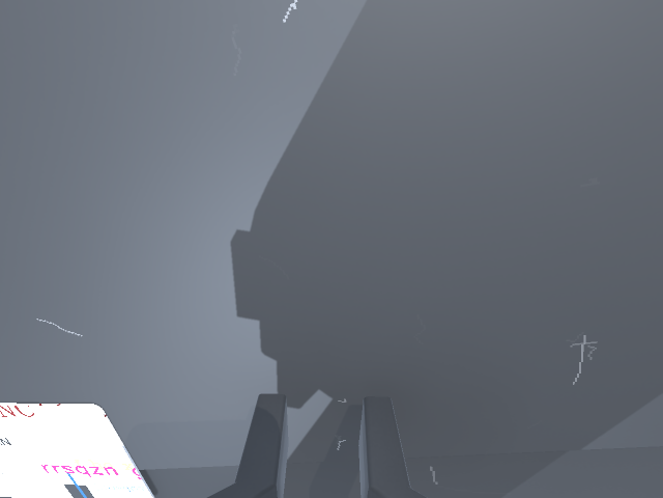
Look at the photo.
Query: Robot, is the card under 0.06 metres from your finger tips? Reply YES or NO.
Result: NO.
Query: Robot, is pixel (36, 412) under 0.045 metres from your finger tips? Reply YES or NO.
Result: NO.
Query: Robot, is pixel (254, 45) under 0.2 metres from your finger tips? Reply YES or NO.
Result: YES.
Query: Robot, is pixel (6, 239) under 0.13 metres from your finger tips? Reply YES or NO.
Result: YES.
